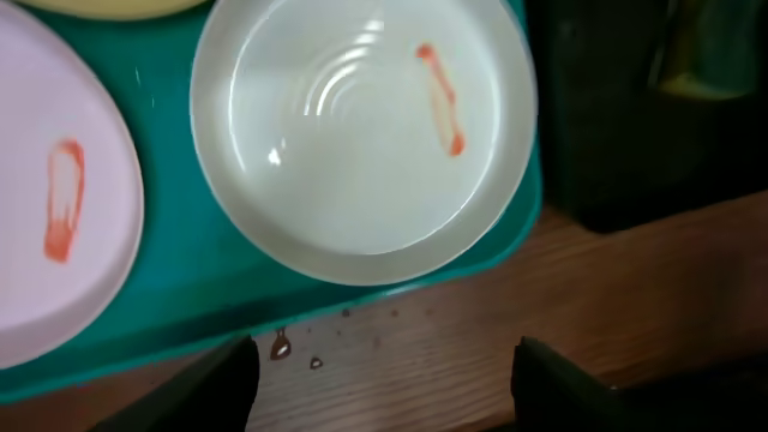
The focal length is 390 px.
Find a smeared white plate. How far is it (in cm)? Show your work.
Pixel: (359, 132)
Edge pixels: (195, 142), (533, 142)
Size in pixels = 533 − 195 = 338 px
Physical size ≈ 18.7 cm
Depth = focal length × physical size ÷ size in pixels = 390 × 18.7 ÷ 338 = 21.6 cm
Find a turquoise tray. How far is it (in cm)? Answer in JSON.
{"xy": [168, 288], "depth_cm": 22.3}
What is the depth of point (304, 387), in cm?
25.8
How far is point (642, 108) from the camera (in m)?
0.263
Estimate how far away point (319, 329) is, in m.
0.252
